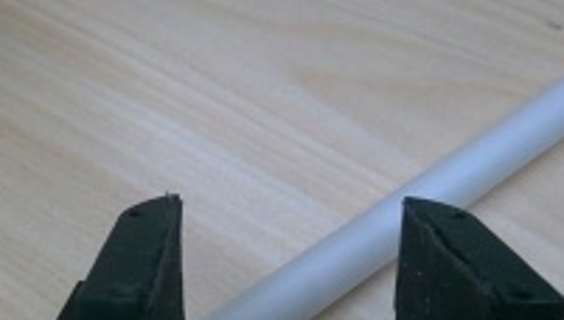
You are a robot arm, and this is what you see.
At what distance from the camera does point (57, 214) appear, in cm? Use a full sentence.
The range from the camera to point (57, 214) is 13.6 centimetres.
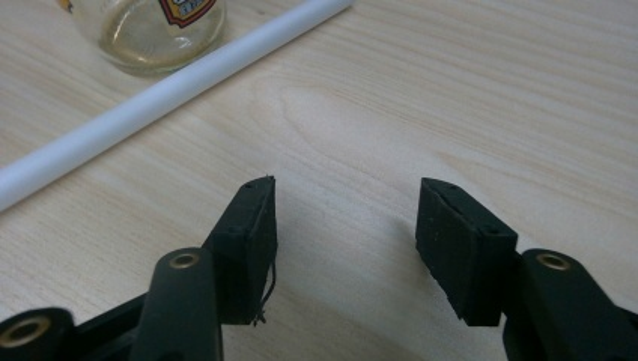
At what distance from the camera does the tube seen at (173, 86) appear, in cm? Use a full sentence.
The range from the camera to the tube seen at (173, 86) is 12.8 centimetres.
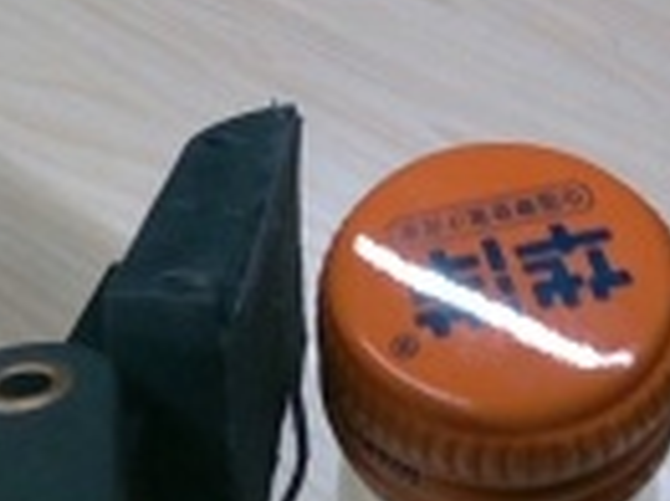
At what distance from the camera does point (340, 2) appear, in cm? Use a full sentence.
The range from the camera to point (340, 2) is 42.0 centimetres.
